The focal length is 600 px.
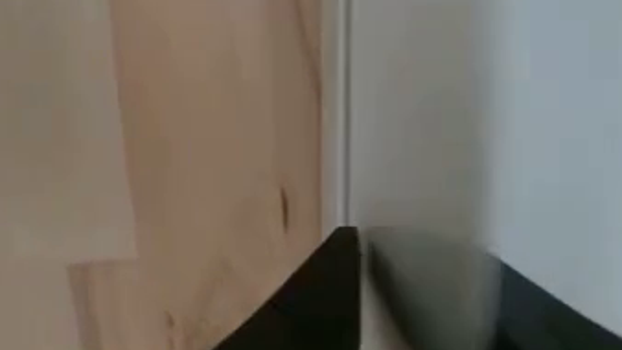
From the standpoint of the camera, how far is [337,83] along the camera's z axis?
0.574 ft

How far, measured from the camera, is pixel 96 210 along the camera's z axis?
0.174m

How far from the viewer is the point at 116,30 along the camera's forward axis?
165 mm

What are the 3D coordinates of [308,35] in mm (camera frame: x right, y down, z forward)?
(-1, -41, 173)

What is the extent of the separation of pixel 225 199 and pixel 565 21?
114 mm

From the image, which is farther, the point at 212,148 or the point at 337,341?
the point at 212,148

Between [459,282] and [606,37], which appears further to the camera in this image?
[606,37]

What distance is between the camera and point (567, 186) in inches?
7.29

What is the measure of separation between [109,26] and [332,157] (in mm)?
74

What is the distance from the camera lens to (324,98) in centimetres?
17.5

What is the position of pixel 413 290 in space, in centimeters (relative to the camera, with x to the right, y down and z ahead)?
(1.6, 1.8, 9.2)

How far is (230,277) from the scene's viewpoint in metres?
0.184

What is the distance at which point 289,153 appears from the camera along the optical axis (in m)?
0.179

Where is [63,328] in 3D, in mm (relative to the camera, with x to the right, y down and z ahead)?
(-73, 45, 179)

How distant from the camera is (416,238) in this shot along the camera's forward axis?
9.9 centimetres

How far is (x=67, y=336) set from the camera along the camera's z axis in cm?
18.0

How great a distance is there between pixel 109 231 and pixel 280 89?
6.5 cm

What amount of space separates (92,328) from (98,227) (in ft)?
0.103

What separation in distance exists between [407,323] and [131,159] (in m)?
0.107

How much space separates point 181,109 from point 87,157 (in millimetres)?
30

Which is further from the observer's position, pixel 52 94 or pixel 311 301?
pixel 52 94
